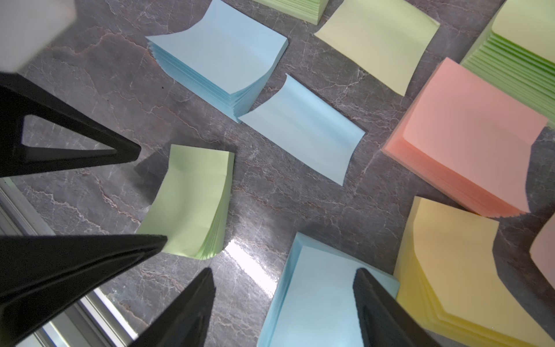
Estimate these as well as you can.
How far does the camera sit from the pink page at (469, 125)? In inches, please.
That's 5.5 in.
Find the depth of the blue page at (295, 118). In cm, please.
Estimated at 16.0 cm.
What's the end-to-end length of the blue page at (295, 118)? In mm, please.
I'd put the blue page at (295, 118) at 80 mm.
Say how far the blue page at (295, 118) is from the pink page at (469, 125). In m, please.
Close to 0.124 m.
